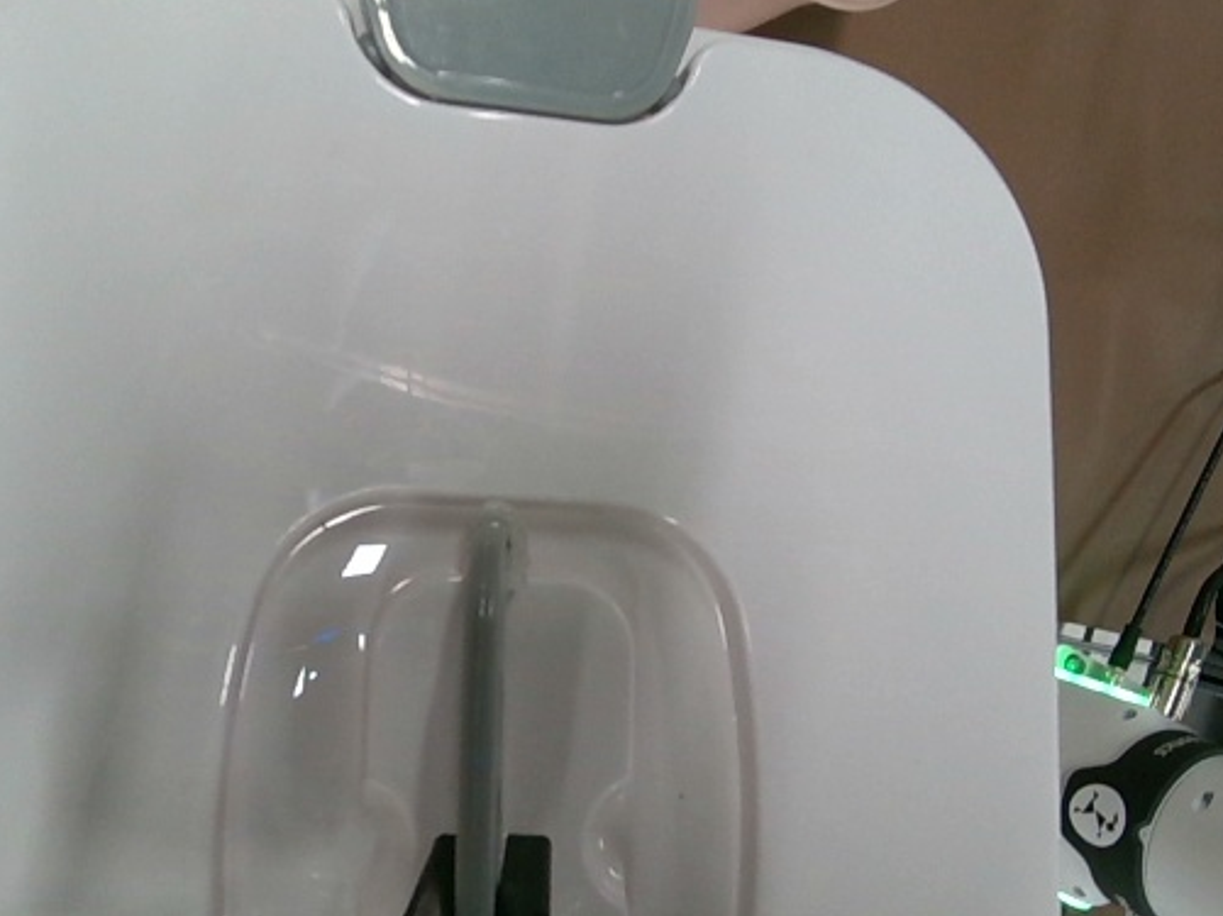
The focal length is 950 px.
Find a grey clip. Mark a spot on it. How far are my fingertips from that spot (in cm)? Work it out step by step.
Where the fingertips would meet: at (485, 893), depth ≈ 16.4 cm
Grey clip: at (474, 30), depth ≈ 17.1 cm
Forward = object depth - fingertip depth = 17.1 - 16.4 = 0.7 cm
Right of the fingertips ≈ -0.2 cm
Down from the fingertips ≈ -15.4 cm
Distance = √(forward² + right² + down²) = √(0.7² + (-0.2)² + (-15.4)²) = 15.4 cm
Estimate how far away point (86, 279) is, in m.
0.165
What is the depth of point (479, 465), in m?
0.190
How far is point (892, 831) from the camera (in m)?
0.187
